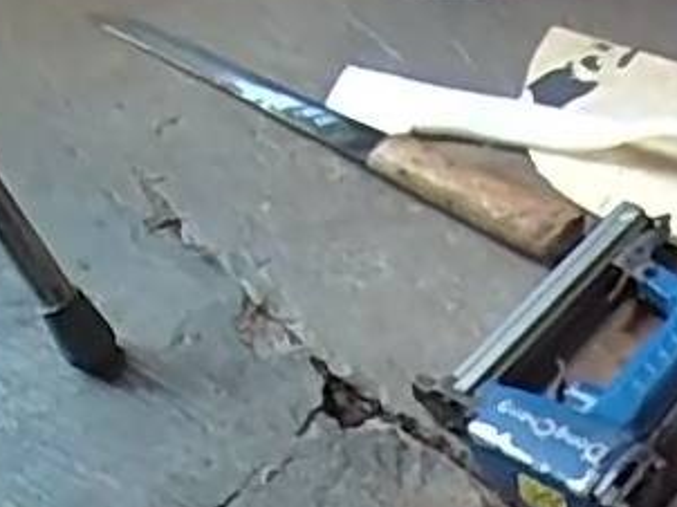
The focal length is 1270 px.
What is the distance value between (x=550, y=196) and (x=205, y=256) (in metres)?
0.216

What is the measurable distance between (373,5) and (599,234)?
0.296 m

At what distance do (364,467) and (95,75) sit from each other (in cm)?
38.7

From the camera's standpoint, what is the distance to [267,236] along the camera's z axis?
2.617 feet

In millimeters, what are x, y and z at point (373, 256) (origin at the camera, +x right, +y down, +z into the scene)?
(21, 2, 773)

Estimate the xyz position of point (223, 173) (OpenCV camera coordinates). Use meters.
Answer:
(-0.076, -0.052, 0.840)

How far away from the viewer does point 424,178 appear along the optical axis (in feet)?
2.590

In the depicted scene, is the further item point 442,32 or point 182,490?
point 442,32

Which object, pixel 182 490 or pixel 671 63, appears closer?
pixel 182 490

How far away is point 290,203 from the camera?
2.670ft

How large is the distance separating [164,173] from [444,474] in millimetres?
295

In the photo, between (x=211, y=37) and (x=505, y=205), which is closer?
(x=505, y=205)

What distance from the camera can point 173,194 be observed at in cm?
82.8

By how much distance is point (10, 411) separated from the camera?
719 millimetres

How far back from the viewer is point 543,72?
869mm

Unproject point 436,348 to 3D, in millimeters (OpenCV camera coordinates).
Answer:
(55, 54, 717)

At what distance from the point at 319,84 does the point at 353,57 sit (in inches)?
1.19

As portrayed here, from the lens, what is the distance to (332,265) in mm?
770

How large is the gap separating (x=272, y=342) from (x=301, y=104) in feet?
0.588

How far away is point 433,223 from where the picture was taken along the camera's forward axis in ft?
2.603

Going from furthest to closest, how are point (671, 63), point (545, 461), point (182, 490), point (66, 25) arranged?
point (66, 25) → point (671, 63) → point (182, 490) → point (545, 461)

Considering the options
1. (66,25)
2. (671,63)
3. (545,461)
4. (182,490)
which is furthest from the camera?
(66,25)

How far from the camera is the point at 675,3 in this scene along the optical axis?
0.923 meters
